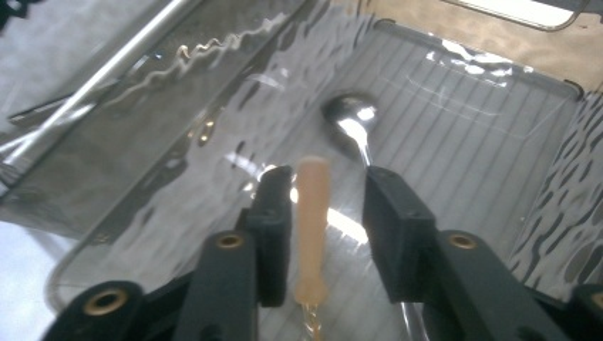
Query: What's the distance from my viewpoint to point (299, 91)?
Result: 19.9 centimeters
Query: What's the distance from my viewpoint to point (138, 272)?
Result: 15.2 centimeters
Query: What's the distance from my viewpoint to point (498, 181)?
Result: 18.2 centimeters
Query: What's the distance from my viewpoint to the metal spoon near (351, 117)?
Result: 20.8 centimeters
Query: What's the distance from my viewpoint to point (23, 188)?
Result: 13.5 centimeters
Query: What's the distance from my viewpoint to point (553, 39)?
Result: 18.8 centimeters
